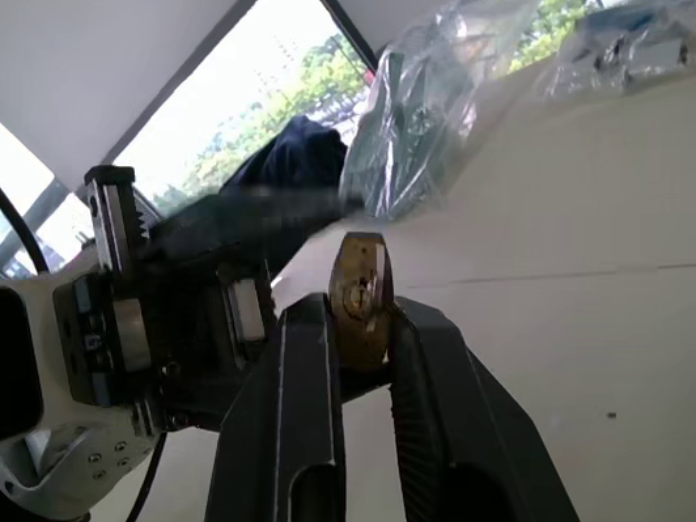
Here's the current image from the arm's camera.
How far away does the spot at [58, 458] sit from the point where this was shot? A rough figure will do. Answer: Approximately 8 inches.
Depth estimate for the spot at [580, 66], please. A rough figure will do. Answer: Approximately 18 inches.
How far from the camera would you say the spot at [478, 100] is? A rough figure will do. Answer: Approximately 22 inches.
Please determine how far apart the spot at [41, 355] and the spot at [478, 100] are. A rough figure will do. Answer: Approximately 21 inches.
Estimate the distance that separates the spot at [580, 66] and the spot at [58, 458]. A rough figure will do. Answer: Approximately 19 inches.
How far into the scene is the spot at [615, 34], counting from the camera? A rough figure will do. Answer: Approximately 17 inches.
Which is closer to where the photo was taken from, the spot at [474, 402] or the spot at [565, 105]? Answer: The spot at [474, 402].
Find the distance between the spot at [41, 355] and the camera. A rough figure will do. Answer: Approximately 5 inches.
